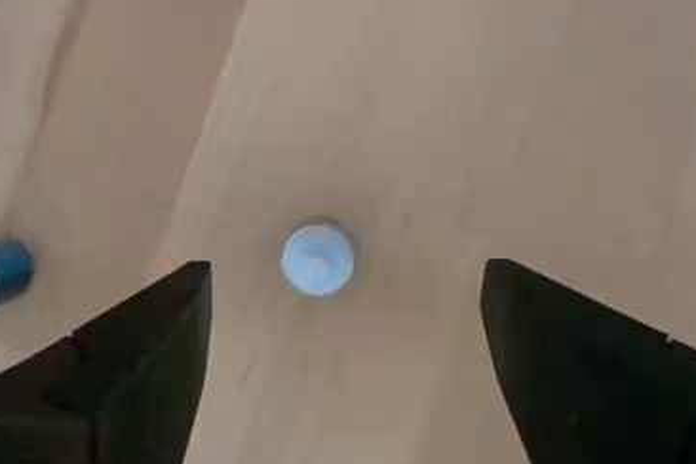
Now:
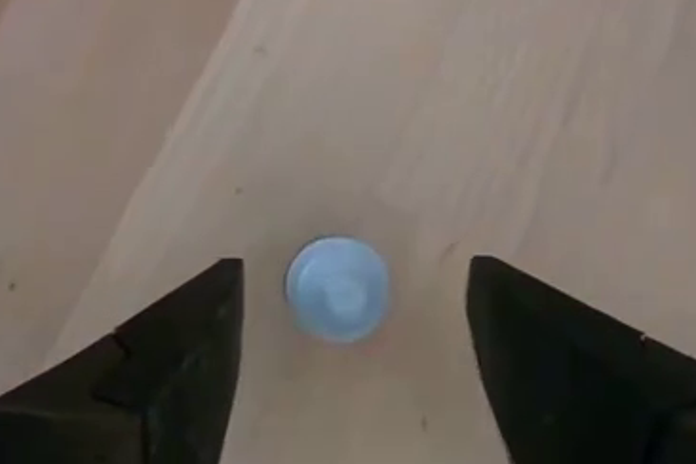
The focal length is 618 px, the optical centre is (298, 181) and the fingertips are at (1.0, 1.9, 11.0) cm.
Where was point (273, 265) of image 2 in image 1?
[274, 244]
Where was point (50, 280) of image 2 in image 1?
[123, 271]
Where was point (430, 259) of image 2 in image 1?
[393, 228]
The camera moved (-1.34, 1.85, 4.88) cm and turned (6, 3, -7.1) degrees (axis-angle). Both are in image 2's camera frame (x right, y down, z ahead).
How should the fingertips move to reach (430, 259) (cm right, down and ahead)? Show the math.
Match in image 1: (393, 228)
Lens distortion: small
Without the rotation = (393, 228) rotated by (-6, -3, 7.1) degrees = (351, 303)
Shift in x = 351 - 430 = -79 px
Pixels from centre = 351 - 298 = 53 px
Depth = (focal length · move right - pixels from centre · move ahead) / shift = (618 · (-1.34) - 53 · 4.88) / (-79) = (-828.12 - 258.64) / (-79) = -1086.76 / (-79) = 13.8 cm
Right of the camera = (x - centre x) · depth / focal length = (430 - 298) · 13.8 / 618 = 2.9 cm
Down from the camera = (y - centre y) · depth / focal length = (259 - 181) · 13.8 / 618 = 1.7 cm
Offset = (right, down, depth) - fingertips = (2.9, 1.7, 13.8) - (1.0, 1.9, 11.0) = (1.9, -0.2, 2.8) cm
Between the fingers? no
